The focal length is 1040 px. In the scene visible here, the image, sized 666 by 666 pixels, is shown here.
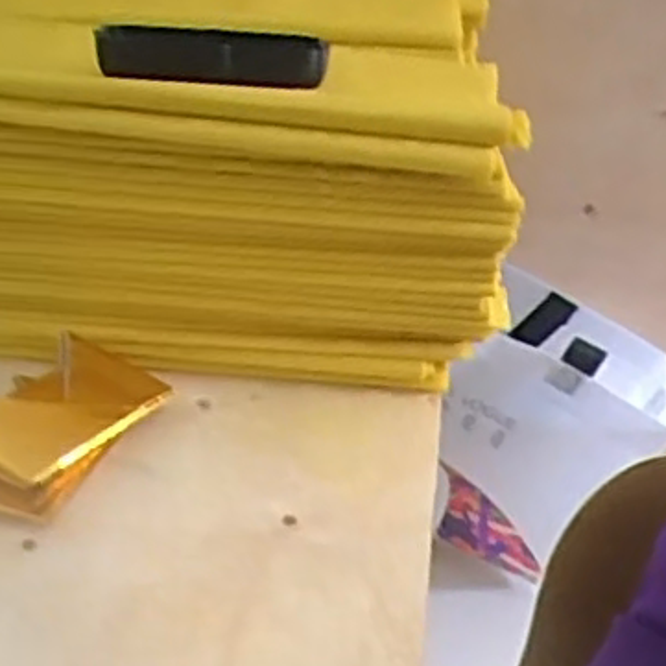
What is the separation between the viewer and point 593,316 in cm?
96.5

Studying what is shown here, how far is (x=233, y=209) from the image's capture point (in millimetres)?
510

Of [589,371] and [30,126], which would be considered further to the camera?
[589,371]

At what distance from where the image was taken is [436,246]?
20.16 inches

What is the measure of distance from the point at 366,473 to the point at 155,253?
153 mm

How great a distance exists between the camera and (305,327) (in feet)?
1.749

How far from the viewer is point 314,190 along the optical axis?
504mm

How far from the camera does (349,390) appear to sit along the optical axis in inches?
21.17

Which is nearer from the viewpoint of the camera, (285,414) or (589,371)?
(285,414)

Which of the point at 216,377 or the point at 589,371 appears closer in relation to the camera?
the point at 216,377

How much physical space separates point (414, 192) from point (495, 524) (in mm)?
573

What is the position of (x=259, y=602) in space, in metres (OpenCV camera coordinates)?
(-0.029, 0.105, 0.398)

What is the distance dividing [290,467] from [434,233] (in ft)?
0.437

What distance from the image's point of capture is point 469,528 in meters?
1.005

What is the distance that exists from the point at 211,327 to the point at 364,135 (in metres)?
0.124

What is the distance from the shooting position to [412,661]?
37.5cm

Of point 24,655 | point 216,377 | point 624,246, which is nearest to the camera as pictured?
point 24,655

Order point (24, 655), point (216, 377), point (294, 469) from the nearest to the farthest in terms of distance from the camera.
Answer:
point (24, 655) → point (294, 469) → point (216, 377)

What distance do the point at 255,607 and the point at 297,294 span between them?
0.596 feet

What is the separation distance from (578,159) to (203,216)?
1.750 ft

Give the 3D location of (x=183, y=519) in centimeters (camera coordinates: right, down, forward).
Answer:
(-6.4, 8.0, 43.8)

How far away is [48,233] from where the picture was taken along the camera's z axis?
0.520m

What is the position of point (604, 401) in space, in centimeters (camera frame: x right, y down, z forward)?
(23.0, 5.9, 89.5)
